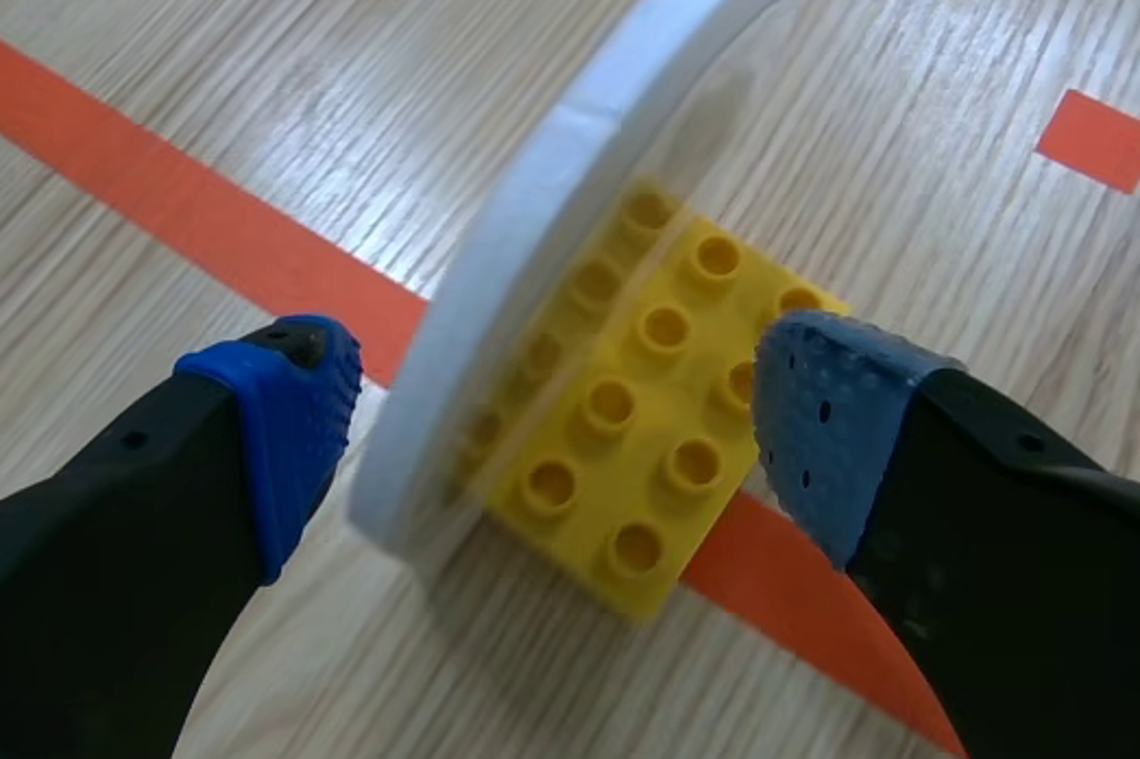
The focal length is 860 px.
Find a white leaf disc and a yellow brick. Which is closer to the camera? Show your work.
White leaf disc: pixel (591, 193), depth ≈ 7.6 cm
Yellow brick: pixel (646, 428), depth ≈ 13.9 cm
Compare the depths: 7.6 < 13.9
Closer: white leaf disc
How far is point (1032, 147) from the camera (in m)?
0.18
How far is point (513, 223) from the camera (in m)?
0.07
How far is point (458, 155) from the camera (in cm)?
19.0
